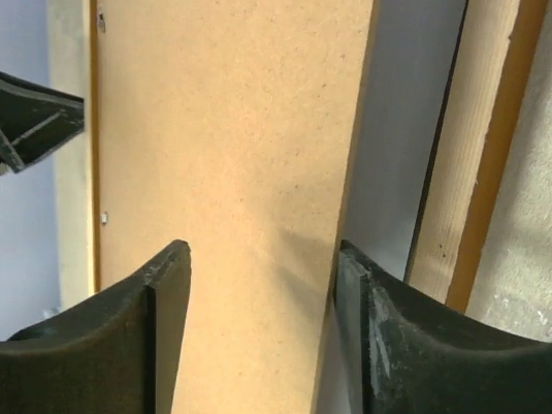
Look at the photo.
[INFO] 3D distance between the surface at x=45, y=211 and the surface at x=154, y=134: 40.3 cm
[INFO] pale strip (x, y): x=412, y=103
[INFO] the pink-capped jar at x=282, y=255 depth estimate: Not visible
